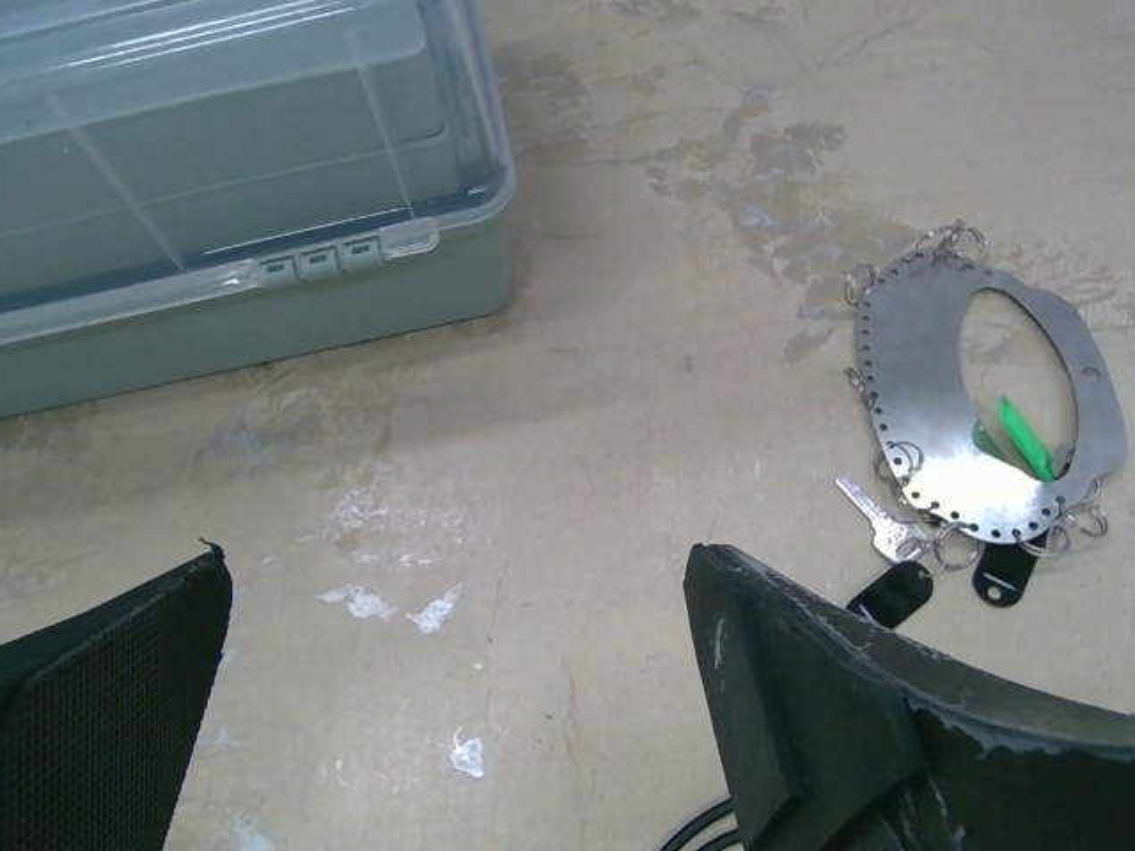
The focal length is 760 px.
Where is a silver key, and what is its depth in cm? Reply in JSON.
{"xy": [903, 541], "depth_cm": 37.1}
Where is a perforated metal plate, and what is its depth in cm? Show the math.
Pixel: (965, 486)
Edge pixels: (917, 254), (1052, 524)
Span in pixels = √((1052 - 917)² + (524 - 254)²) = 302 px
Real span ≈ 16.2 cm
Depth = focal length × real span / span in pixels = 760 × 16.2 / 302 = 40.8 cm
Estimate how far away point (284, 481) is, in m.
0.425
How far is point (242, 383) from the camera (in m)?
0.454
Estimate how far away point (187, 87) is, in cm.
27.6
